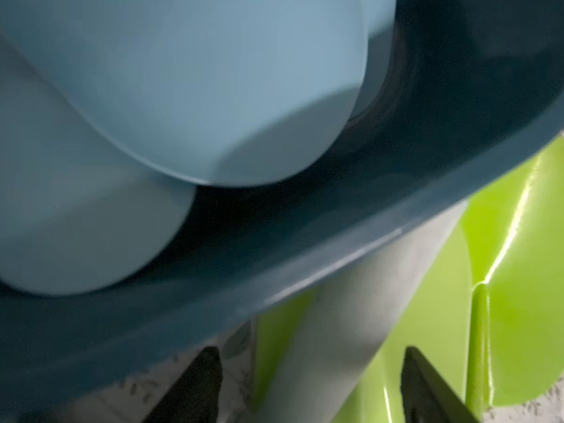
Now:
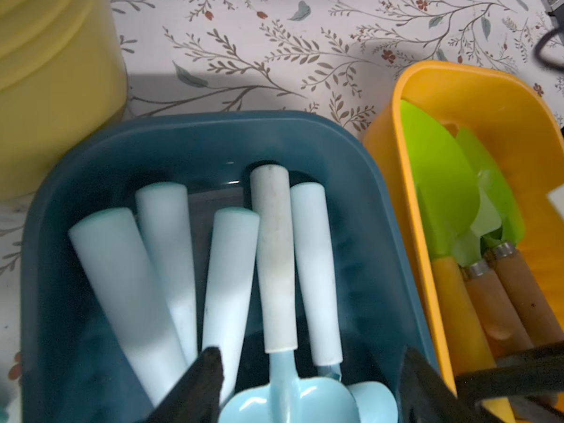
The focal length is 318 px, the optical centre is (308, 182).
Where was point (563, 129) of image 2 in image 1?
out of view
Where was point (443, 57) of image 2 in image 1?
out of view
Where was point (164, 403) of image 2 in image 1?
on the gripper
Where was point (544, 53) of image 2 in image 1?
out of view
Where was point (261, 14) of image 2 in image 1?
out of view
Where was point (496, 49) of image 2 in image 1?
out of view
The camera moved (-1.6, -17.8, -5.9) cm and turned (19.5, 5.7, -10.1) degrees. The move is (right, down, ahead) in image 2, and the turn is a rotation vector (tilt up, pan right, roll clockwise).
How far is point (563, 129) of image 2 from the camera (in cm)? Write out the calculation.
Same point in image 1: out of view, so can't triangulate
Depth ≈ 32.5 cm
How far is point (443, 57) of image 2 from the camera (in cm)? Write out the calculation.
Same point in image 1: out of view, so can't triangulate
Depth ≈ 33.6 cm
